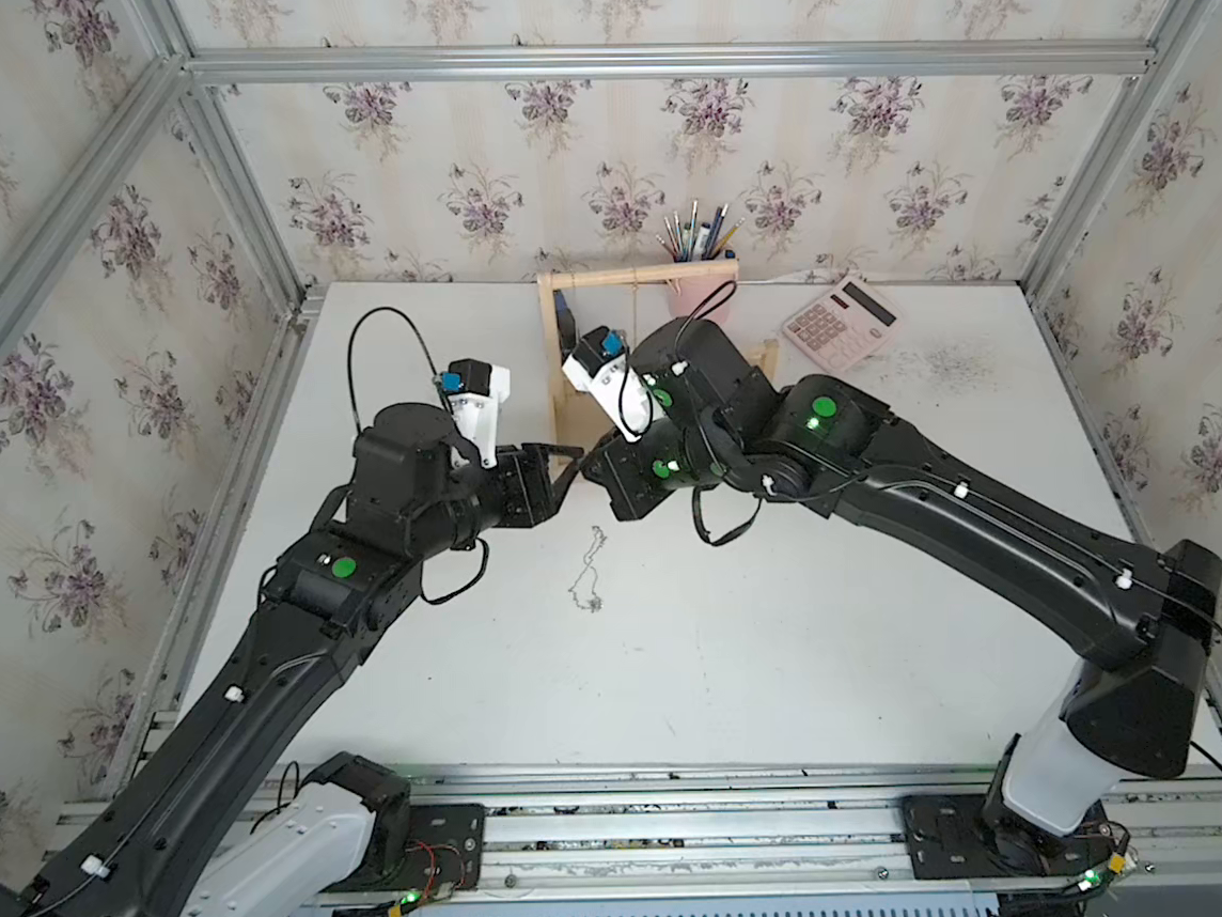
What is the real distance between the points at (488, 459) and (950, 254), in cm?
88.5
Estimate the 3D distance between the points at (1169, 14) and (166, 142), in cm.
123.0
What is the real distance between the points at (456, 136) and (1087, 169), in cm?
88.1
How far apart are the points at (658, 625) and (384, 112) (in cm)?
74.6
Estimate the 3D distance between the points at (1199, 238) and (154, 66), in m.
1.26
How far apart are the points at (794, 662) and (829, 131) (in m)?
0.69
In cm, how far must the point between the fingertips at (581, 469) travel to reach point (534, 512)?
7.9
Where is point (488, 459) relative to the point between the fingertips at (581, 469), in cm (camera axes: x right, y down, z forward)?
-7.6, -1.5, -4.0
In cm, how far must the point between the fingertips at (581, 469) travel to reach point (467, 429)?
11.0
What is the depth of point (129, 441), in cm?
89.2
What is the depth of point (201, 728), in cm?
44.5
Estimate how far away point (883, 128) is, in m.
1.09
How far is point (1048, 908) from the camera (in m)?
0.72
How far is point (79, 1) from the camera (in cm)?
80.3
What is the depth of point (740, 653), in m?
0.87
